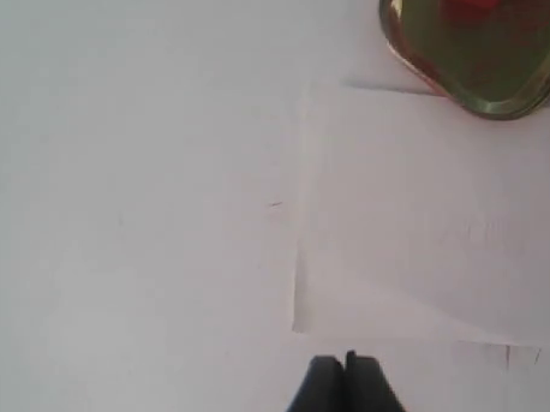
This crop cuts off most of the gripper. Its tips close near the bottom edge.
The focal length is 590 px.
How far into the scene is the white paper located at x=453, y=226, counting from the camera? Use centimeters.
About 25.6 cm.
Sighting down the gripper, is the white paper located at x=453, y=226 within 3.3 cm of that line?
No
